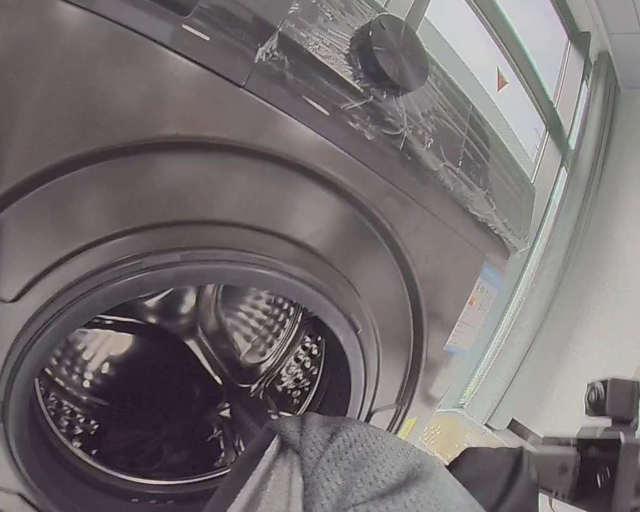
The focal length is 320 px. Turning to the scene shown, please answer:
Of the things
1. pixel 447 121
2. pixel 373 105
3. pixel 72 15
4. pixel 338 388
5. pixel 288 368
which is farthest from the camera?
pixel 288 368

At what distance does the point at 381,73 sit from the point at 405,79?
19mm

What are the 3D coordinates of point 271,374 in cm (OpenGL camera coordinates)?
(-9.4, -23.2, -60.9)

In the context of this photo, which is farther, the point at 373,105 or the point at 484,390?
the point at 484,390

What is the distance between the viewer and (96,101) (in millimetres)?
139

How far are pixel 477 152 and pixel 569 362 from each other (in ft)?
7.313

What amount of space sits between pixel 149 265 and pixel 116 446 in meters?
0.366

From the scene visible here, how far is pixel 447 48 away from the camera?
1.187 m

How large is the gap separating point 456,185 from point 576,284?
2.246 m

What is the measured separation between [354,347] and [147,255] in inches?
7.32

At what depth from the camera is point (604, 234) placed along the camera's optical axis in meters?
1.781

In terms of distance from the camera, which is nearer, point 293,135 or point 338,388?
point 293,135

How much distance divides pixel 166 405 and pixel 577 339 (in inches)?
92.36

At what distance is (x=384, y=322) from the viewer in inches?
11.80

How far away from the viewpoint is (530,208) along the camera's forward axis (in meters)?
0.363

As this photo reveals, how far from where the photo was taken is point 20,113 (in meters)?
0.120

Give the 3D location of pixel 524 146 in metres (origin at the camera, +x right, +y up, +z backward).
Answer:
(1.264, 0.678, -1.754)

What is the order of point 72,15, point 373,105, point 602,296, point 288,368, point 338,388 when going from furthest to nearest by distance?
point 602,296 → point 288,368 → point 338,388 → point 373,105 → point 72,15

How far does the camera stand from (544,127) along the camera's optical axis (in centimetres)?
179.2

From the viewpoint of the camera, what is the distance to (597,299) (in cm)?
172.9

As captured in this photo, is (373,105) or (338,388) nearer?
(373,105)

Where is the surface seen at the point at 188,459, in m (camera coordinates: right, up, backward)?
(-0.182, -0.286, -0.385)

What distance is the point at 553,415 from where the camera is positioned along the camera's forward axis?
1.727 m
